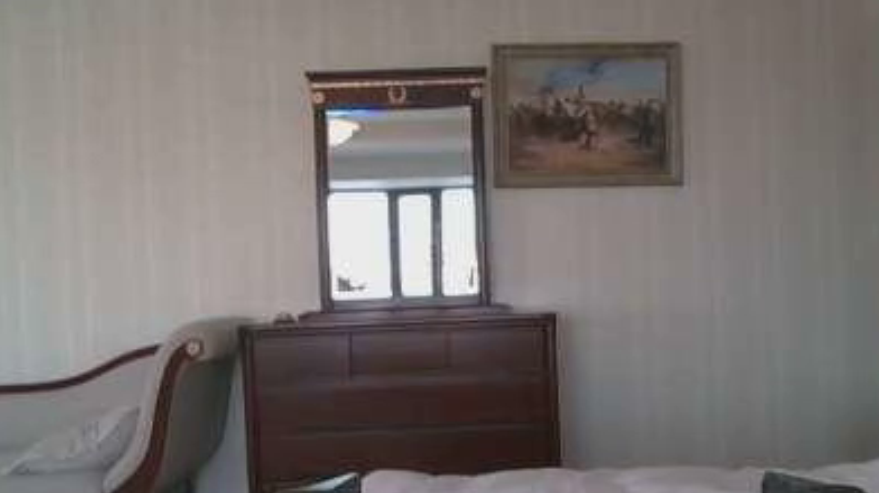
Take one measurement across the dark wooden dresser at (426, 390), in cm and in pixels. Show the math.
Physical size: about 114.2 cm
Endpoints: (246, 409), (554, 377)
Size in the image = sqrt((554 - 246)^2 + (409 - 377)^2) = 310 px
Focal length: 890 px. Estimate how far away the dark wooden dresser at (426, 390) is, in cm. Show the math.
Distance = focal length * physical size / size in the image = 890 * 114.2 / 310 = 327.9 cm
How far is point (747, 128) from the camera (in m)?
3.817
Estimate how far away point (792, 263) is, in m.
3.836
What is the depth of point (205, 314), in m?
3.688
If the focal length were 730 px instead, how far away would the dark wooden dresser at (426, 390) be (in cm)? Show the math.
Distance = focal length * physical size / size in the image = 730 * 114.2 / 310 = 268.9 cm
